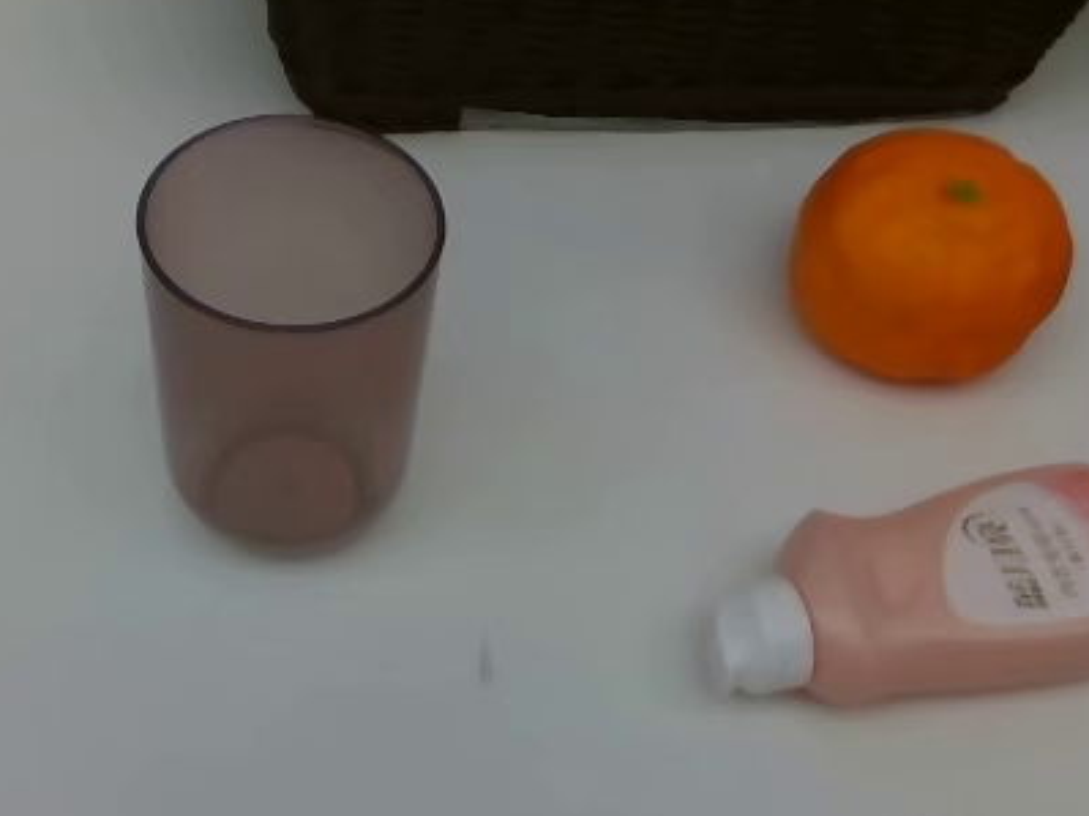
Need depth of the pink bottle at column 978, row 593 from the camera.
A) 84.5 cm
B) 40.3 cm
B)
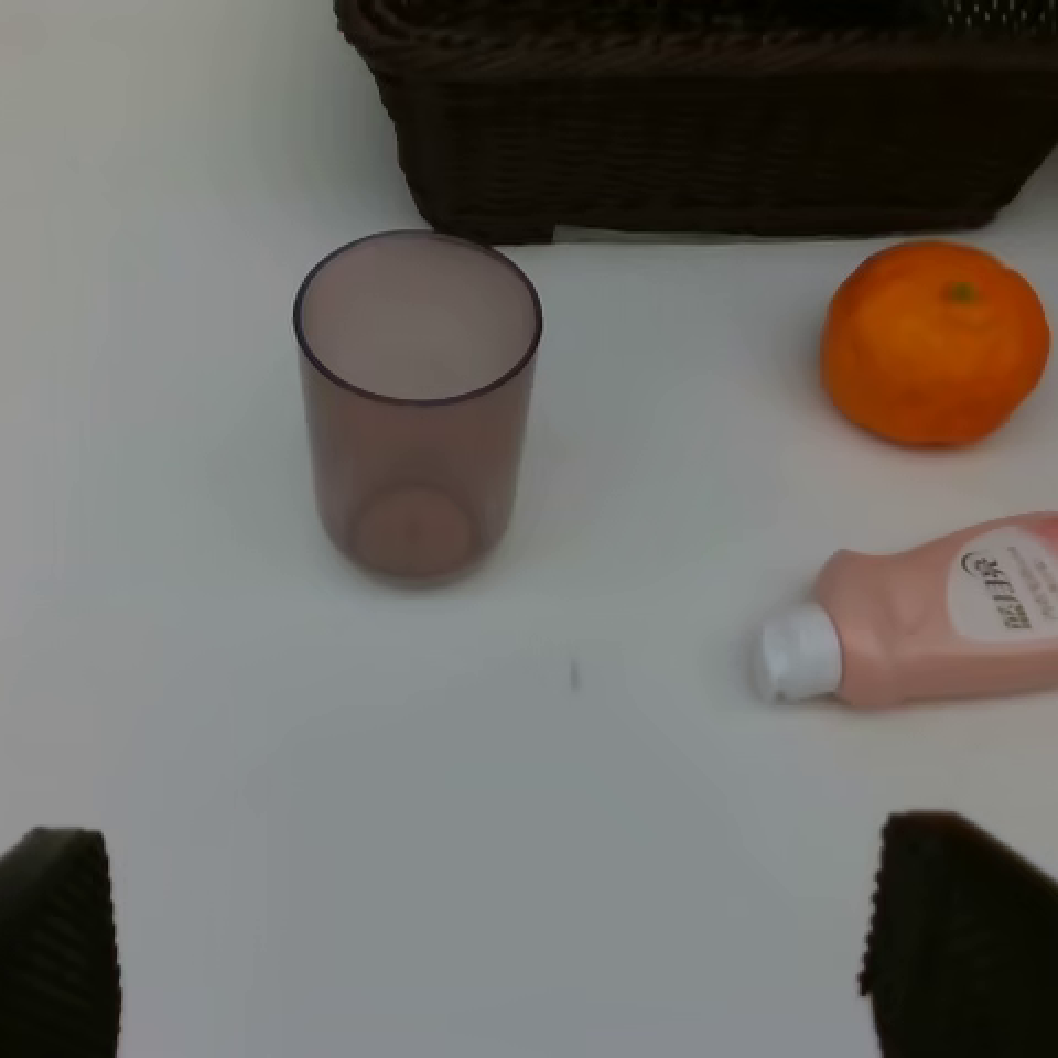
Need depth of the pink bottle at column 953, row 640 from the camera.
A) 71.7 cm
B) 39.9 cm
B)
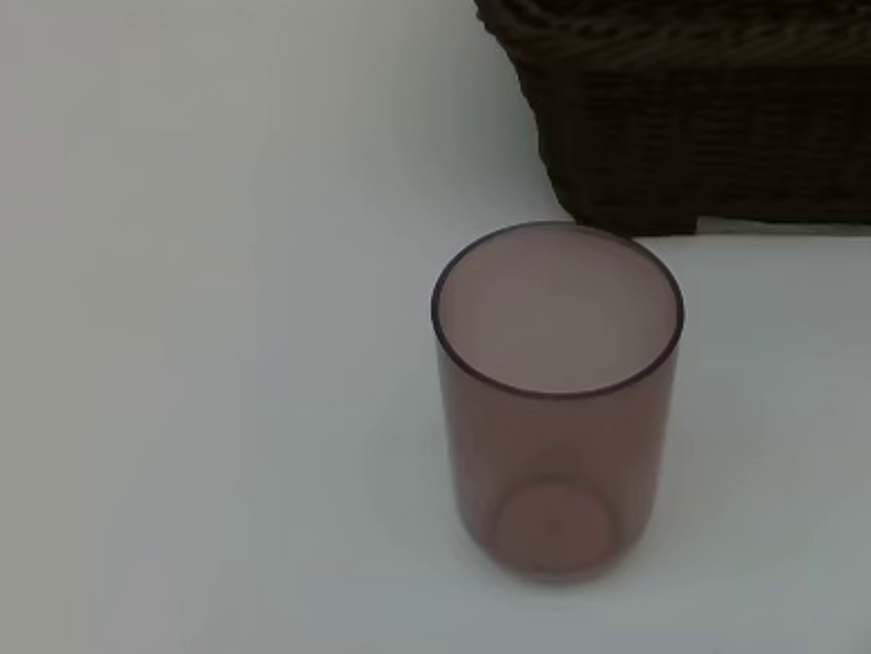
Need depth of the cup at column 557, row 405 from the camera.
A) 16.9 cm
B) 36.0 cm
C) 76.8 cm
B)
